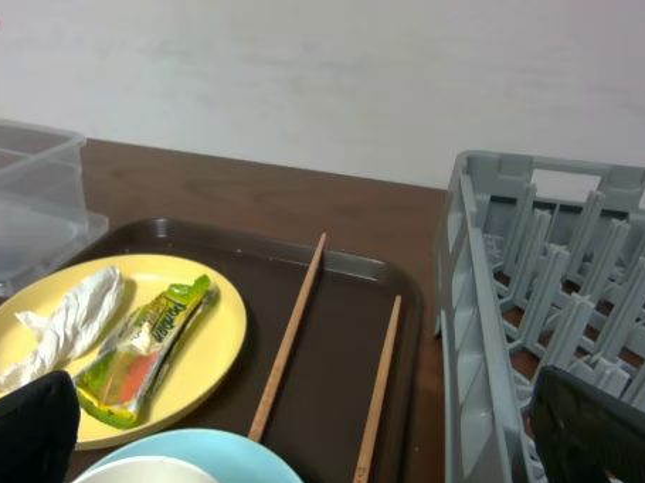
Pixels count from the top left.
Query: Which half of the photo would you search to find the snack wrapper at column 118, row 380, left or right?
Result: left
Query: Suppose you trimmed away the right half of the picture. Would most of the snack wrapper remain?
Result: yes
